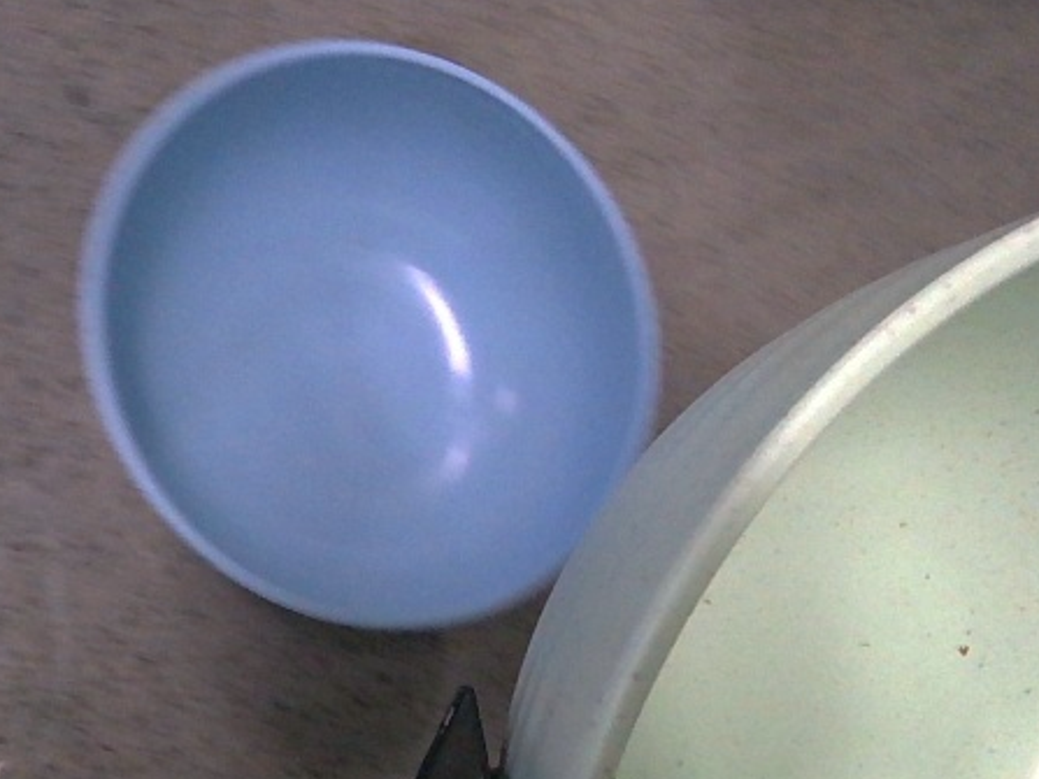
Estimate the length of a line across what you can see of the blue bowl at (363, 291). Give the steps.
True span ≈ 13.2 cm
Edges: (205, 553), (519, 103)
Span in the image = sqrt((519 - 205)^2 + (553 - 103)^2) = 549 px
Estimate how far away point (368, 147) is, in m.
0.23
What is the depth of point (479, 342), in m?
0.26
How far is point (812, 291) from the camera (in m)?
0.31
